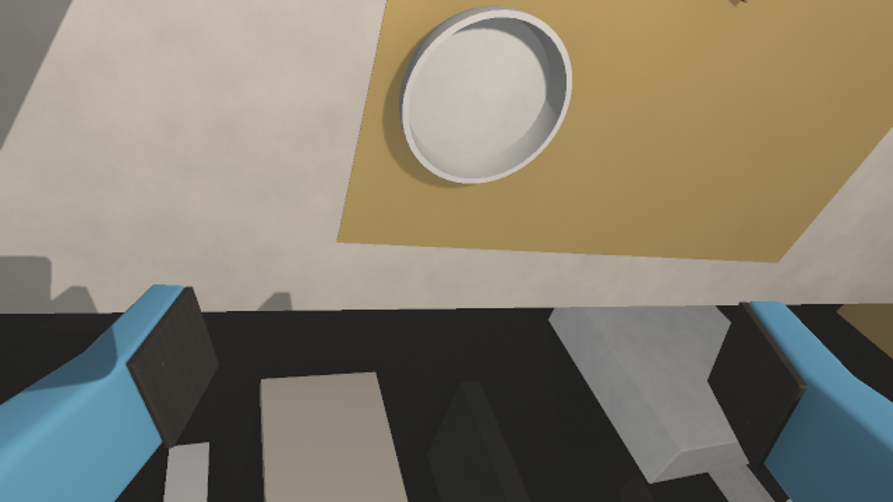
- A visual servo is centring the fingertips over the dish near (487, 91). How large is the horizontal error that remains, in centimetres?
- 10.7 cm.
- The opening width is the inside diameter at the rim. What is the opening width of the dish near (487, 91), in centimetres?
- 10.3 cm.
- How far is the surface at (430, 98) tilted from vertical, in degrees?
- 90 deg.
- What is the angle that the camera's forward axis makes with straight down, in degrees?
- 44 deg.
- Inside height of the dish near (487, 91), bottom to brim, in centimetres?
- 1.9 cm.
